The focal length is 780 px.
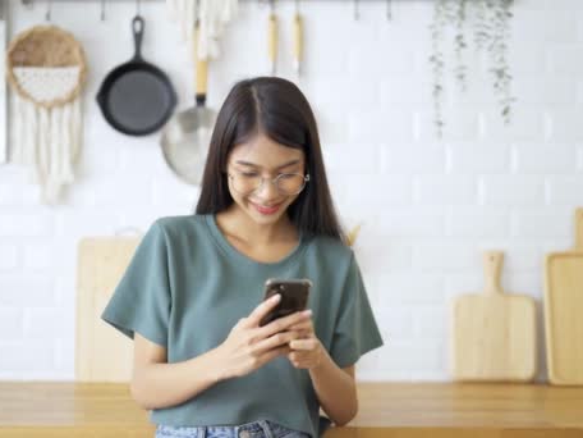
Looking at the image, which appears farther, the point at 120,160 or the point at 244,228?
the point at 120,160

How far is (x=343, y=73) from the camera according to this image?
1.96 m

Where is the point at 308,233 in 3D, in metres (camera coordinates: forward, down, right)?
(1.36, 0.03, 0.03)

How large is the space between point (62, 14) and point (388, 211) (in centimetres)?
94

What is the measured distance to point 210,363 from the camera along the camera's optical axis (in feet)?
3.75

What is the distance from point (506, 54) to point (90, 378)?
1292 millimetres

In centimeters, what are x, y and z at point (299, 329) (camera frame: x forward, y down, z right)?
(110, 15, 1)

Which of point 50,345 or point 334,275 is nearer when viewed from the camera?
point 334,275

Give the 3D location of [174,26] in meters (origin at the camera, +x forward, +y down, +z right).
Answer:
(1.94, -0.48, -0.29)

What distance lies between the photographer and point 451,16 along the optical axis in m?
1.96

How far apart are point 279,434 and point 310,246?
31 cm

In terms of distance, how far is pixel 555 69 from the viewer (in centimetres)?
198

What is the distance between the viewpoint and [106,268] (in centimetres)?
189

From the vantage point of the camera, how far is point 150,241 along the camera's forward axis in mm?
1281

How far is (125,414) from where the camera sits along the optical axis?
1545 mm

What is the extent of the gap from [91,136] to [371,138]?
2.28 feet

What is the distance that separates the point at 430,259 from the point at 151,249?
899 millimetres

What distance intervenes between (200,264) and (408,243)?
815mm

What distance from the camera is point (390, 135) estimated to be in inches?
77.2

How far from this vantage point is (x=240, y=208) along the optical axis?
52.6 inches
